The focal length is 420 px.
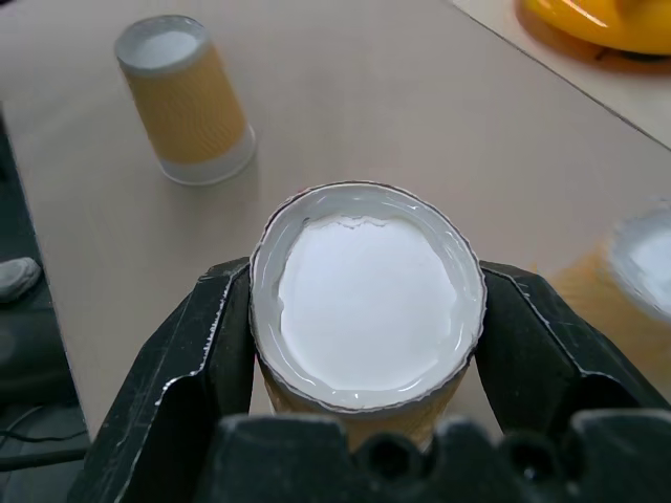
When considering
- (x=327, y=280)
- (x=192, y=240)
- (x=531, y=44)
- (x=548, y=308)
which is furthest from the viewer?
(x=531, y=44)

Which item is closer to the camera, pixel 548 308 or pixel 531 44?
pixel 548 308

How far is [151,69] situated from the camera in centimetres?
22.5

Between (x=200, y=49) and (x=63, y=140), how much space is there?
16.9 cm

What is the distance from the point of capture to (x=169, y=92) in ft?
0.76

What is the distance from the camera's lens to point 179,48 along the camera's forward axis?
0.23 m

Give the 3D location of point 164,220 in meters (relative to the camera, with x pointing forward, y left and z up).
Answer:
(0.279, 0.112, 0.021)

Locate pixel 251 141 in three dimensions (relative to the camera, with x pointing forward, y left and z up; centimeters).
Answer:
(30.1, 5.8, 8.0)

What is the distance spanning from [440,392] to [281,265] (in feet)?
0.14

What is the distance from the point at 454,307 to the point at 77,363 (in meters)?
0.22

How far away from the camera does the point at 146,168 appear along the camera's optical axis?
1.002ft

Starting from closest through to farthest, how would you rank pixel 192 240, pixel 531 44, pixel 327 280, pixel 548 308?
pixel 548 308 → pixel 327 280 → pixel 192 240 → pixel 531 44

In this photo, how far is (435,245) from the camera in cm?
9.6

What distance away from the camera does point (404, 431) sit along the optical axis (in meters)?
0.08

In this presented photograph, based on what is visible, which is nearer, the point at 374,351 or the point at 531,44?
the point at 374,351

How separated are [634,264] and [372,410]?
0.13 meters

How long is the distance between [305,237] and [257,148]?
23.0 centimetres

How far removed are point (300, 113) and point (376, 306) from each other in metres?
0.27

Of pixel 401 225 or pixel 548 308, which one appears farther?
pixel 401 225

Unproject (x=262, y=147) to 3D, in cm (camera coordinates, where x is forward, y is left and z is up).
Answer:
(31.1, 5.1, 7.8)

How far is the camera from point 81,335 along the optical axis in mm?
236

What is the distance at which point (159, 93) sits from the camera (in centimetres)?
23.1

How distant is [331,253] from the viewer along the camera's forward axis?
0.316 feet
